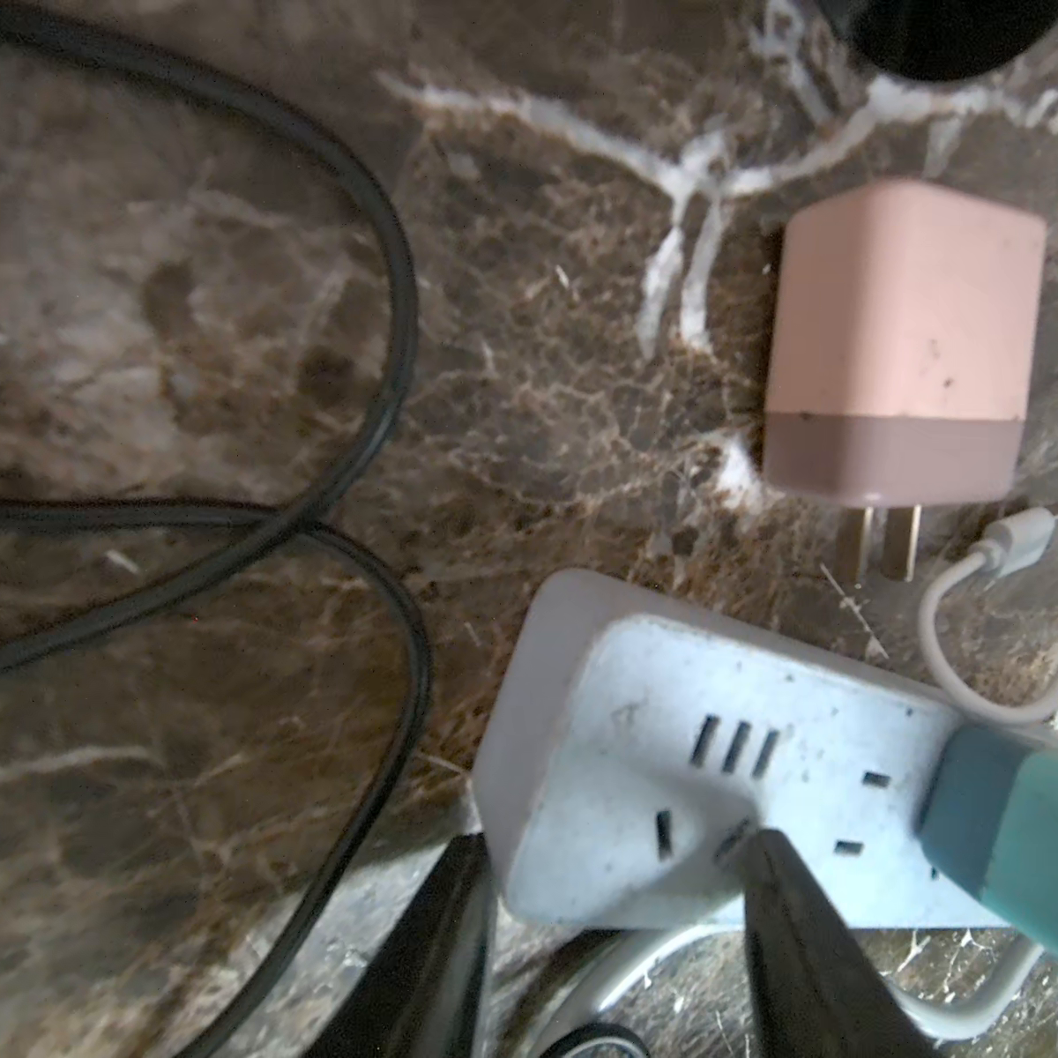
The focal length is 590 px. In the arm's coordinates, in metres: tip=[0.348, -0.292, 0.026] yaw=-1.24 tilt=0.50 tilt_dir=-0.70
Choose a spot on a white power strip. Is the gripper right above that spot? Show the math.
White power strip: pixel (677, 729)
Going straight down, the gripper lands at: (614, 863)
Offset right in the picture: about 0.006 m
Offset up in the picture: about 0.026 m
Picture right, in the arm's axes = (cos(yaw), sin(yaw)) = (cos(-1.24), sin(-1.24)) = (0.325, -0.946)
Picture up, in the arm's axes = (-sin(yaw), cos(yaw)) = (0.946, 0.325)
Move = offset right * picture right + offset up * picture up = 0.006 * (0.325, -0.946) + 0.026 * (0.946, 0.325) = (0.027, 0.003) m
Target = tip + move = (0.348, -0.292) + (0.027, 0.003) = (0.375, -0.289) m
Distance to move = sqrt(0.027^2 + 0.003^2) = 0.027 m
Lined up (within 0.02 m)? 0.027 >= 0.02, so no
